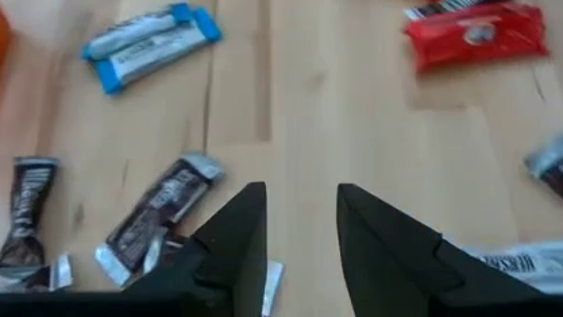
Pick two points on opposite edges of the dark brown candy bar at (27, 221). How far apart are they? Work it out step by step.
True size ≈ 7.9 cm
Edges: (16, 278), (40, 157)
Size in pixels = sqrt((40 - 16)^2 + (278 - 157)^2) = 123 px
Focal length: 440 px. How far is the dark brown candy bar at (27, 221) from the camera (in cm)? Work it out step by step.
Depth = focal length * true size / size in pixels = 440 * 7.9 / 123 = 28.3 cm
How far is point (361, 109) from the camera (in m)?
0.28
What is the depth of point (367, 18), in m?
0.32
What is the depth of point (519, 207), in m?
0.23
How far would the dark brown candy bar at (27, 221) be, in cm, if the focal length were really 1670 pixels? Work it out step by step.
Depth = focal length * true size / size in pixels = 1670 * 7.9 / 123 = 107.3 cm
